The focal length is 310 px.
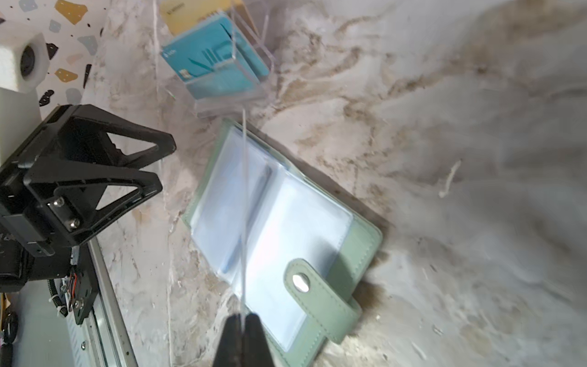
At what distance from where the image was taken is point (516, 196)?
0.15 meters

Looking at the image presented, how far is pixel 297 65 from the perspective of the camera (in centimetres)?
22.8

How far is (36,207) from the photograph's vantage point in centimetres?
18.0

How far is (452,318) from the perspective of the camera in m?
0.16

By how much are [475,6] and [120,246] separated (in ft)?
1.34

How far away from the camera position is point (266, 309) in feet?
0.71

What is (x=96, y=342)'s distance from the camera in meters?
0.38

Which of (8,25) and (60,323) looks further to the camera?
(60,323)

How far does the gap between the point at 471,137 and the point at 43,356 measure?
0.69m

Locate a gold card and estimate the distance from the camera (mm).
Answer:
(199, 2), 225 mm

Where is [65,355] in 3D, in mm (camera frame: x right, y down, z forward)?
(-344, 243, 438)

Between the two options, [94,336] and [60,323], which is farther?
[60,323]

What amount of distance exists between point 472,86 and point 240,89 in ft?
0.52

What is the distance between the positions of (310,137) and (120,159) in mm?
163

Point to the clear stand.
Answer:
[228,103]

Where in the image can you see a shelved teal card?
(213,67)

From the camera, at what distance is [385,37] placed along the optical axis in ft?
0.62

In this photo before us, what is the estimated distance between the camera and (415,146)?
176 millimetres

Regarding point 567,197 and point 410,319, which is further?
point 410,319

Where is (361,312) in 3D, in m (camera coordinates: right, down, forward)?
(0.034, 0.063, 0.180)
